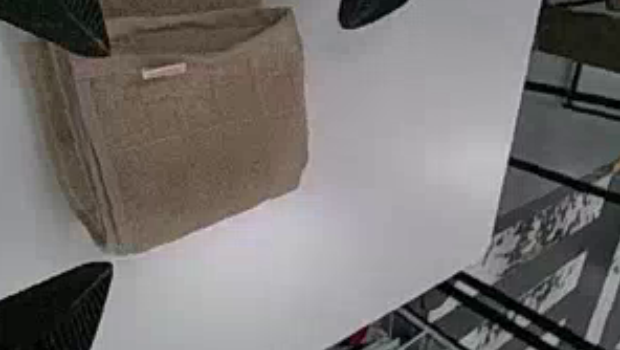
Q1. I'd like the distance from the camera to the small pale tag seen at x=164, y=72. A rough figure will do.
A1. Its depth is about 0.30 m.

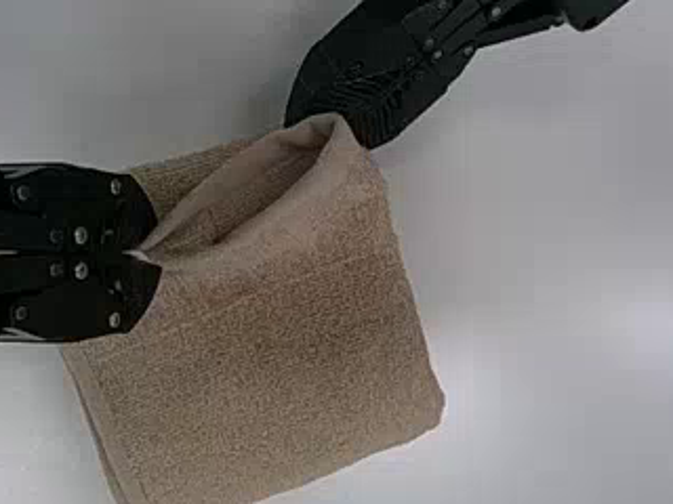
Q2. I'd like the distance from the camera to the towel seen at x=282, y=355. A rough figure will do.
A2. Its depth is about 0.24 m.

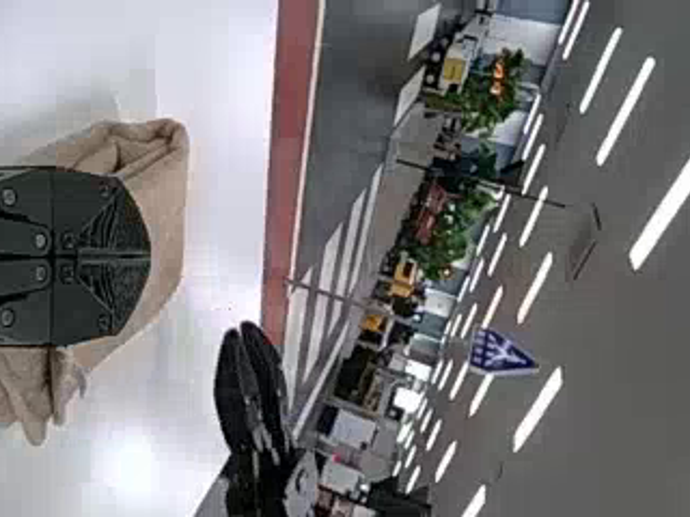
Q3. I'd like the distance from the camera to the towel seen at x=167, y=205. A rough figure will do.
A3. Its depth is about 0.34 m.

